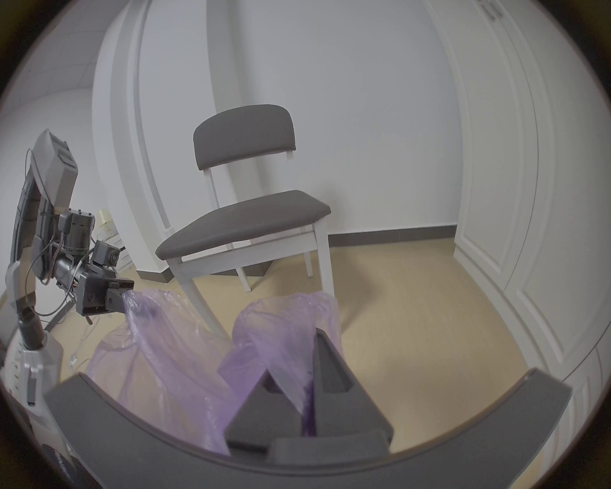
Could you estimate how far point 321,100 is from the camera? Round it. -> ~0.67 m
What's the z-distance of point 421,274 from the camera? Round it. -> ~0.66 m
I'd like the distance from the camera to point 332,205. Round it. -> ~0.93 m
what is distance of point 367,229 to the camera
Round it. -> ~0.96 m
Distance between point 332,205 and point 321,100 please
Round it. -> ~0.58 m
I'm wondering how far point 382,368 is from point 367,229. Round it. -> ~0.75 m
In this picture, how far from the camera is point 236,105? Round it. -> ~0.68 m
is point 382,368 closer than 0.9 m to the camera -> yes
